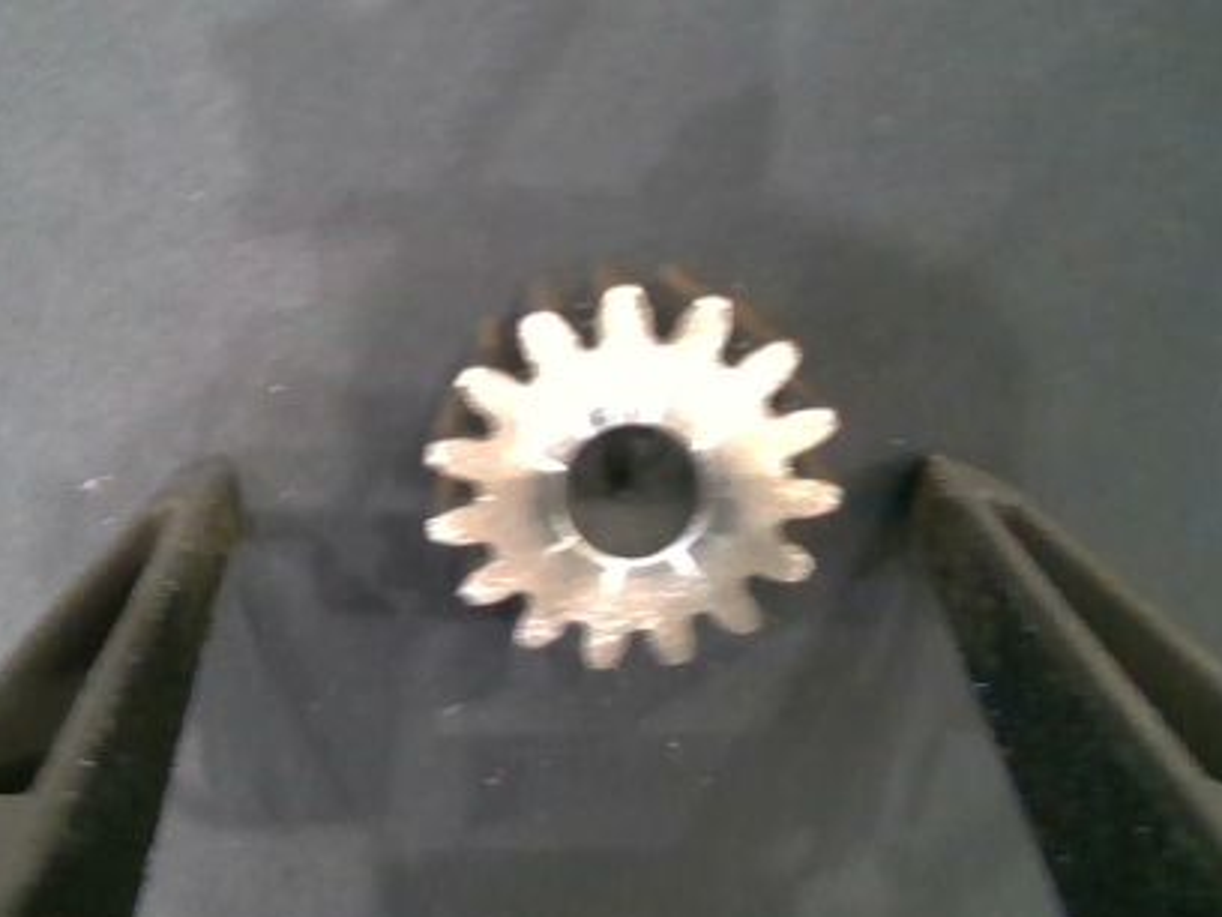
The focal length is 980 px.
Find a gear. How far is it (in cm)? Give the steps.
Position in the image: (642, 394)
Edge pixels: (447, 476), (795, 476)
Apparent size = 795 - 447 = 348 px
True size: about 4.1 cm
Distance = focal length * true size / apparent size = 980 * 4.1 / 348 = 11.5 cm
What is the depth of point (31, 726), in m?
0.09
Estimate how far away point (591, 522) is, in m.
0.13
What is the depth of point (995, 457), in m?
0.12
